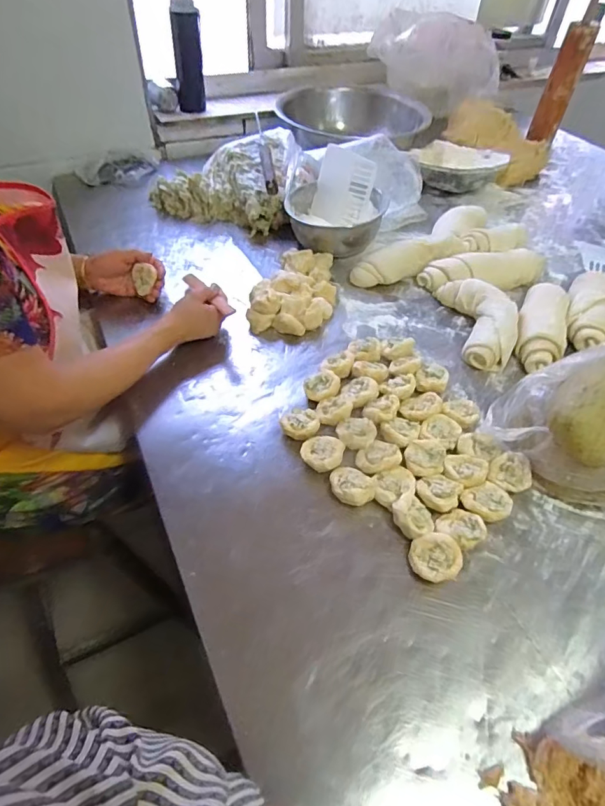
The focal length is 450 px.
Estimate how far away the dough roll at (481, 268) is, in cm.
80.3
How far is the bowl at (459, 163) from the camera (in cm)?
105.2
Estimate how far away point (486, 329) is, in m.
0.694
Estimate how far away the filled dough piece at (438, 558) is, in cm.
48.1
